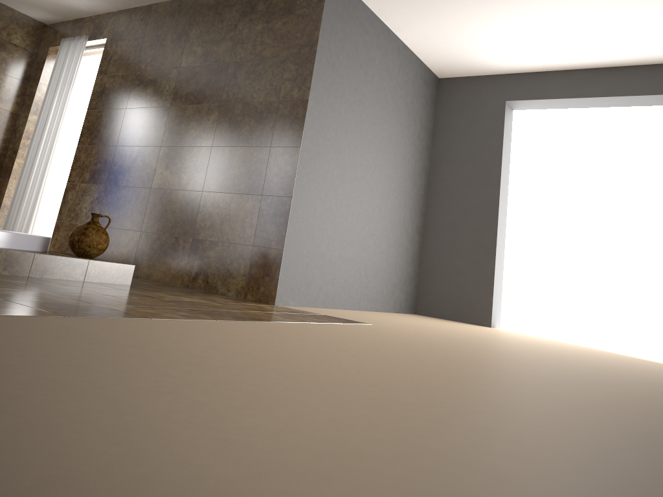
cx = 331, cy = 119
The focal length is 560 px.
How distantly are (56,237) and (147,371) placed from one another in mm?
4556

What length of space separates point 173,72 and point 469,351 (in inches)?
136

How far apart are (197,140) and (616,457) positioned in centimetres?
388

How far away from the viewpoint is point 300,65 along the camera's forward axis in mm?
4180

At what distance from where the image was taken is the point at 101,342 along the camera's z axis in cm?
134

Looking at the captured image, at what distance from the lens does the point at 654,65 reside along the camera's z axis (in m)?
5.08

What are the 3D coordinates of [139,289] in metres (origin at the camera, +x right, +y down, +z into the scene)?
(-1.10, 0.97, 3.21)

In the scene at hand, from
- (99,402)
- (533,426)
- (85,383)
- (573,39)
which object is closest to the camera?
(99,402)

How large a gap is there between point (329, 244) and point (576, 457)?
3331mm

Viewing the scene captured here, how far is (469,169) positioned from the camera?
569 cm

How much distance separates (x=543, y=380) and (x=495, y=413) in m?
0.80

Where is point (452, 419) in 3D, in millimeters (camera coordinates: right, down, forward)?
(235, 580, 1081)

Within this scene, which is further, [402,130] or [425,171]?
[425,171]

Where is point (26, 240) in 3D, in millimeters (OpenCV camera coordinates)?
(-1709, 675, 3132)

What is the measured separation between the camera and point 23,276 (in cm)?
290

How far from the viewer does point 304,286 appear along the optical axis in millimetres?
3942

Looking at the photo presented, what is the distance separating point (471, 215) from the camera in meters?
5.54

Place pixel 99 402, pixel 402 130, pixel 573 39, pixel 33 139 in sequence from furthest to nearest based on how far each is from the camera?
pixel 33 139, pixel 402 130, pixel 573 39, pixel 99 402

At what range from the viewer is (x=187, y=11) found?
5091mm

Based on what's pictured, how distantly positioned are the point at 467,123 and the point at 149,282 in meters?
3.47

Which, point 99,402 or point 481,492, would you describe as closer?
point 481,492

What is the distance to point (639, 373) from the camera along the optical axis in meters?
2.74

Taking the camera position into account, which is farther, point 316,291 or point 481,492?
point 316,291
